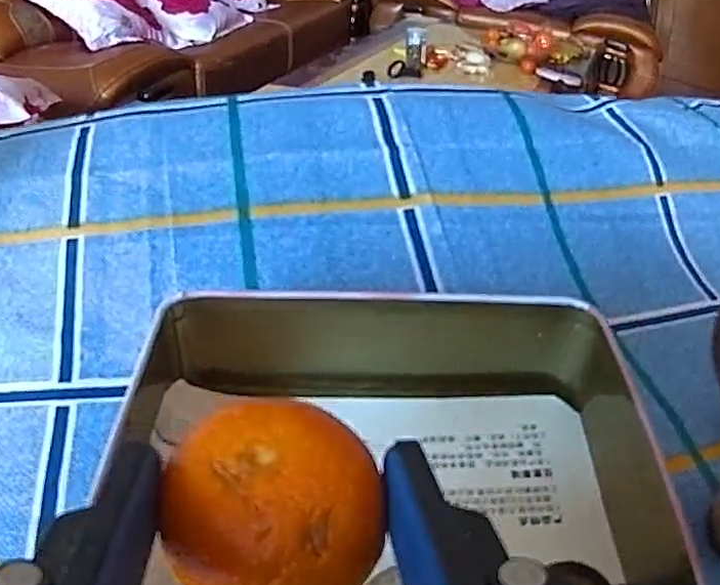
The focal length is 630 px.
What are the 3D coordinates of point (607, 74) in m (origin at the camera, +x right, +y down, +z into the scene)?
(1.256, -1.066, 2.810)

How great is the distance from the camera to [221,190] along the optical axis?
0.283m

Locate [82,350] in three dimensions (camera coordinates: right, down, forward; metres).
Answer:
(-0.110, 0.023, 0.231)

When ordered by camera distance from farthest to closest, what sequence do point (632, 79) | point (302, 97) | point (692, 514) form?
point (632, 79) → point (302, 97) → point (692, 514)

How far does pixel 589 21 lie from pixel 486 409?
316.6 centimetres

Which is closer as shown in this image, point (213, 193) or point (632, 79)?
point (213, 193)

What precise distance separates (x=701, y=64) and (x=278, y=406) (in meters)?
4.406

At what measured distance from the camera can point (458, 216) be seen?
298mm

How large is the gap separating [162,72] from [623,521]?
77.90 inches

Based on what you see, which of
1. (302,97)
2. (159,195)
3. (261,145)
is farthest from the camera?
(302,97)

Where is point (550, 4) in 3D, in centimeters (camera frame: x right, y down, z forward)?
(105.1, -150.6, 297.3)

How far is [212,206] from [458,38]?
1945 mm

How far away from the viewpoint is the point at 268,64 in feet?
7.785

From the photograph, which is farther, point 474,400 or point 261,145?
point 261,145

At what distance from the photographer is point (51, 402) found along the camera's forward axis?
0.213 meters

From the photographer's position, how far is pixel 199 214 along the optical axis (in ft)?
0.900

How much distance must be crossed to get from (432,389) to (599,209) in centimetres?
15.6

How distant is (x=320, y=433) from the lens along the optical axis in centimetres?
11.5

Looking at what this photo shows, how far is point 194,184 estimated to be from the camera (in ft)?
0.927

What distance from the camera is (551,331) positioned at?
0.215 m

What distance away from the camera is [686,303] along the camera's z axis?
0.951 feet

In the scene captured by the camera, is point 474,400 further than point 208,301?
Yes

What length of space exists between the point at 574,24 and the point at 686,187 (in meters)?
2.964
